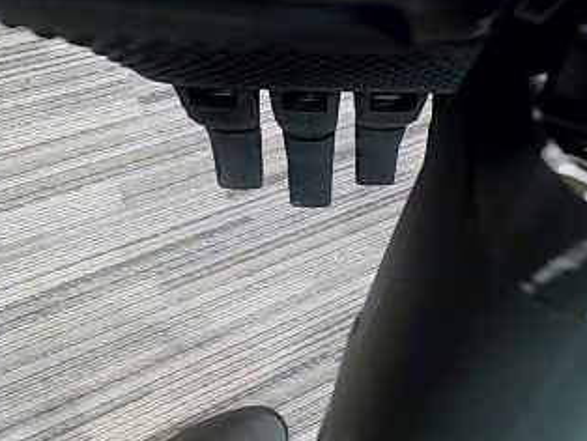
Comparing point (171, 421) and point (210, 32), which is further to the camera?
point (171, 421)

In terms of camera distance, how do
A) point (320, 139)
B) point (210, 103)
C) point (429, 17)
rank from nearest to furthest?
point (429, 17) → point (210, 103) → point (320, 139)

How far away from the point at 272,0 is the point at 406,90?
1.50 inches

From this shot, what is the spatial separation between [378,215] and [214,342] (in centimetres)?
21.9

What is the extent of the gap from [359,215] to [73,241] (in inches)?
11.25

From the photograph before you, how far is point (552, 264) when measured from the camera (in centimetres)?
5.5

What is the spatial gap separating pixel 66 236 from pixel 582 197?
22.27 inches

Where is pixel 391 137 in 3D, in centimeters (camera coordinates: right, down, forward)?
(2.8, -2.3, 15.6)

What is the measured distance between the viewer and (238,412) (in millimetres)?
557

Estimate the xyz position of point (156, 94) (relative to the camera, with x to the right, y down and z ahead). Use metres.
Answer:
(-0.141, -0.132, 0.607)

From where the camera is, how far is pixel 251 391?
0.569 m

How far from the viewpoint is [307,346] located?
0.588 metres

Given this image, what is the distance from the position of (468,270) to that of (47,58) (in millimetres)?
616

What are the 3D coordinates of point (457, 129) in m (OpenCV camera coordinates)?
(0.019, -0.011, 0.064)

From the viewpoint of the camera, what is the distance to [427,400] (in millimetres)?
69

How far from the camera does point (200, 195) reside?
23.37 inches

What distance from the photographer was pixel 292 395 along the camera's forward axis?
57.6 cm

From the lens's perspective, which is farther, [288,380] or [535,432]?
[288,380]

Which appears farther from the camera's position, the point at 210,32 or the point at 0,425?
the point at 0,425

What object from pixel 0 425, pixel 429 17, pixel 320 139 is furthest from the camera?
pixel 0 425

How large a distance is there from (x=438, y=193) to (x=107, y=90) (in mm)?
586

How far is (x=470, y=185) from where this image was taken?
6.0 centimetres

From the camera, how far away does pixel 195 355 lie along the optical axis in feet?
1.853
